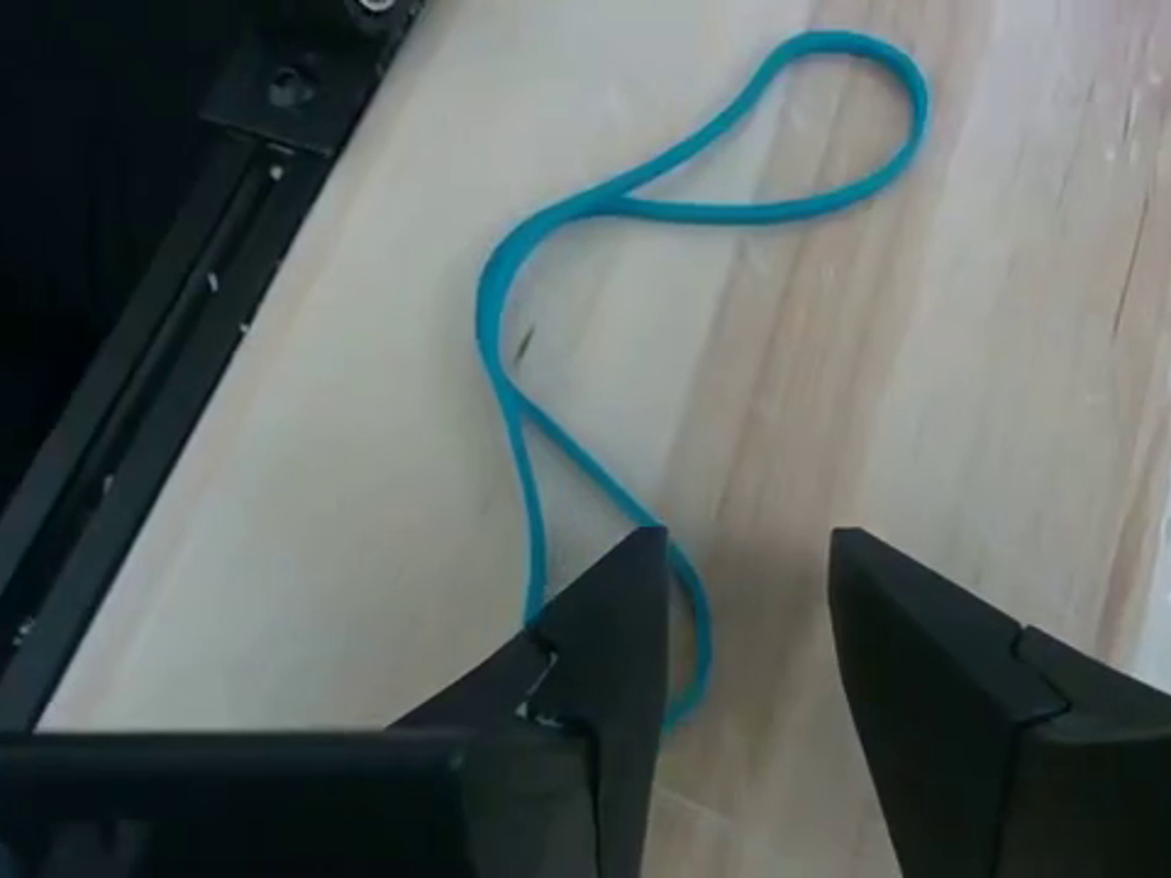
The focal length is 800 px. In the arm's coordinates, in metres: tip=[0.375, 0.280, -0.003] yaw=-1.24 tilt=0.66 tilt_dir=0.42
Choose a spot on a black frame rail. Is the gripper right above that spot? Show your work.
Black frame rail: at (135, 418)
Spot straight below the gripper: (768, 572)
Error right in the picture ≈ -0.095 m
Error up in the picture ≈ 0.023 m
Picture right, in the arm's axes = (cos(yaw), sin(yaw)) = (cos(-1.24), sin(-1.24)) = (0.325, -0.946)
Picture up, in the arm's axes = (-sin(yaw), cos(yaw)) = (0.946, 0.325)
Move = error right × picture right + error up × picture up = -0.095 × (0.325, -0.946) + 0.023 × (0.946, 0.325) = (-0.009, 0.097) m
New position = tip + move = (0.375, 0.280) + (-0.009, 0.097) = (0.366, 0.377) m
Distance to move = √((-0.009)² + 0.097²) = 0.097 m
Lined up (within 0.02 m)? 0.097 ≥ 0.02, so no
